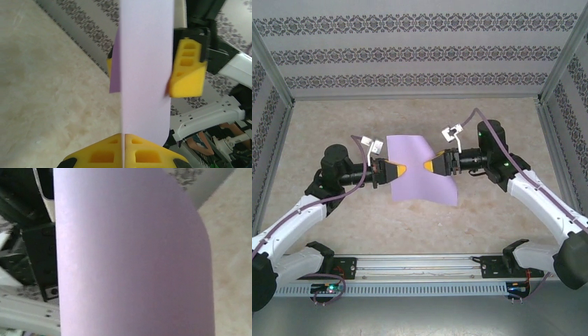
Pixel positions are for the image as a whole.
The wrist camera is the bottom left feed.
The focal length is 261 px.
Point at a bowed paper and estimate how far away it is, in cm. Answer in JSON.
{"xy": [134, 288], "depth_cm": 6.2}
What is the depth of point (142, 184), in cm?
6.4
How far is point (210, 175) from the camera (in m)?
0.70
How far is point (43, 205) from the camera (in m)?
0.24
